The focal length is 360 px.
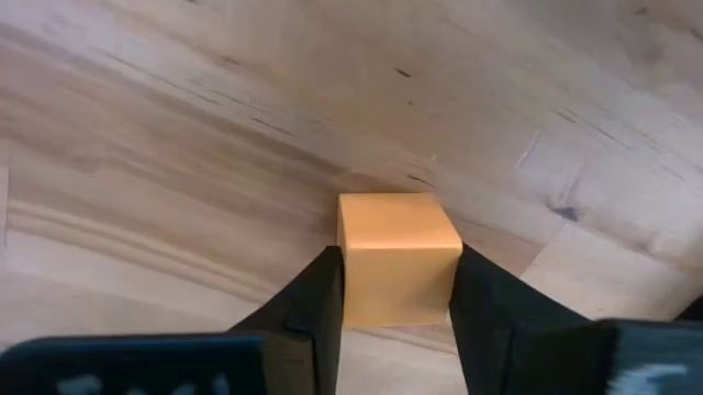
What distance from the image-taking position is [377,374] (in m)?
0.164

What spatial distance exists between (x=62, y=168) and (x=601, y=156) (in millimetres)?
172

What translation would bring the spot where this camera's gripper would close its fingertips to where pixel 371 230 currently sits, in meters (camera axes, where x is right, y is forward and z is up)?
(-0.007, -0.014, 0.010)

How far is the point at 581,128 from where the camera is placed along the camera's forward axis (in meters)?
0.116

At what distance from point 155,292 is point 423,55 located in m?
0.123

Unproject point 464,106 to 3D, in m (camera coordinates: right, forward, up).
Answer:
(0.033, 0.110, 0.029)

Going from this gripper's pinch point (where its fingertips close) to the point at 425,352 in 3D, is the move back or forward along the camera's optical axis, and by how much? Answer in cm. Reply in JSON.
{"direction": "forward", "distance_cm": 5.0}

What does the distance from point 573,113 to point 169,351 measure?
0.125m

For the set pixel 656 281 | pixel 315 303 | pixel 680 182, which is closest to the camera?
pixel 315 303

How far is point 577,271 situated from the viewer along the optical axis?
0.142 meters

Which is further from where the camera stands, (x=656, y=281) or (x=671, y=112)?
(x=656, y=281)

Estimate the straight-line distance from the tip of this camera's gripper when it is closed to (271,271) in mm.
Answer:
48

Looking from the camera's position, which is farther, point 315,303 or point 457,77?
point 457,77

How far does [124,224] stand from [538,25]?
142 millimetres

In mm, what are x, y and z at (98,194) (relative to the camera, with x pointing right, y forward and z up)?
(-81, 110, 1)

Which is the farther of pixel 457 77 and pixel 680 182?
pixel 680 182

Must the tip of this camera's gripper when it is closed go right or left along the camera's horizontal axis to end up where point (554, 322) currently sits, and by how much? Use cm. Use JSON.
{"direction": "right", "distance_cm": 2.3}

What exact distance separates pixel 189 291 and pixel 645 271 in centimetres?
18.1

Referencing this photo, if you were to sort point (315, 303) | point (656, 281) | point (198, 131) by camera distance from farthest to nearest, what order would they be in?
1. point (656, 281)
2. point (198, 131)
3. point (315, 303)

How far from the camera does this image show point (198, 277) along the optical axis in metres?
0.129

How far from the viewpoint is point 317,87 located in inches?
4.05

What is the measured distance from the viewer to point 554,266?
0.140 metres

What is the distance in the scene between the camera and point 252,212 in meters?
0.119

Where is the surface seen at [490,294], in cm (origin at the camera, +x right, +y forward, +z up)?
(2.7, 7.3, -2.0)

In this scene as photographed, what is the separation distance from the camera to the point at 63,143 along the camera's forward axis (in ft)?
0.335

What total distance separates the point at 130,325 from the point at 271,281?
0.058m

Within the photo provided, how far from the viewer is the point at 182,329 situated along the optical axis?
0.140m
